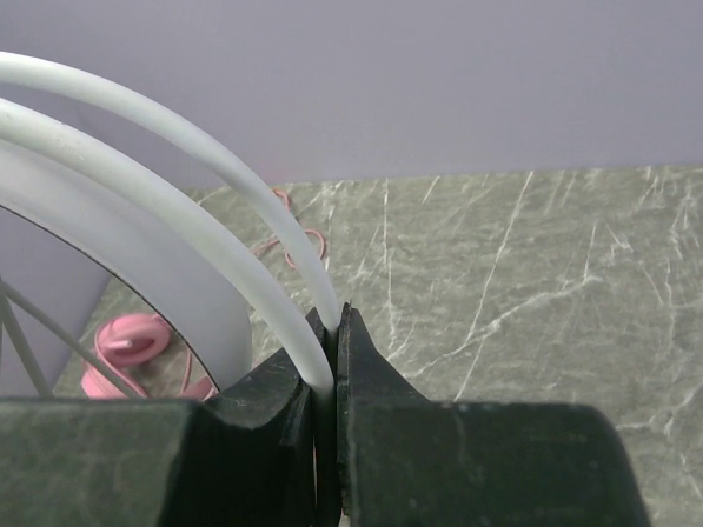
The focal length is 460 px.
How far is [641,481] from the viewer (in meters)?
0.484

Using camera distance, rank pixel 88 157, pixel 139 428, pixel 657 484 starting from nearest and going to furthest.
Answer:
pixel 139 428 → pixel 88 157 → pixel 657 484

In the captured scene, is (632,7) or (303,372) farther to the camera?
(632,7)

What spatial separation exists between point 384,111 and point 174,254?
652 millimetres

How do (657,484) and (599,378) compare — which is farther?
(599,378)

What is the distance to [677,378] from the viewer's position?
52.3 centimetres

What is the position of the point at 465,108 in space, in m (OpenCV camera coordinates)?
(0.166, -0.225, 0.670)

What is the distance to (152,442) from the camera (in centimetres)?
3.2

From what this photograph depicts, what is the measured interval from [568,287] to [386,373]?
598 millimetres

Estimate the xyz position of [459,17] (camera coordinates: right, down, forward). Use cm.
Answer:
(13.1, -29.8, 55.5)

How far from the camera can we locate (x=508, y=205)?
0.719m

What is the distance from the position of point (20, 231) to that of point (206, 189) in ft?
1.110

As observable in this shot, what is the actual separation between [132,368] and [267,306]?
0.791m

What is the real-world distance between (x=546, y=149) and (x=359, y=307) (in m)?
0.373

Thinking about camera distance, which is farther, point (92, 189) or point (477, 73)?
point (477, 73)

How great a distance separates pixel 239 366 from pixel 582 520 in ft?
0.343

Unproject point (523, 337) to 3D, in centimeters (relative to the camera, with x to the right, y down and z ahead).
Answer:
(22.4, 9.6, 60.4)

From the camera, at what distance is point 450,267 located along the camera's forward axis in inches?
27.25

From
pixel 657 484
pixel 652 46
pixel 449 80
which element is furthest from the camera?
pixel 449 80

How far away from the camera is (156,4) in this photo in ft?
2.053

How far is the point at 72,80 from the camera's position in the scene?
0.099 m

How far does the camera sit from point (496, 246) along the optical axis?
27.04 inches

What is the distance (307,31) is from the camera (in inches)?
24.23
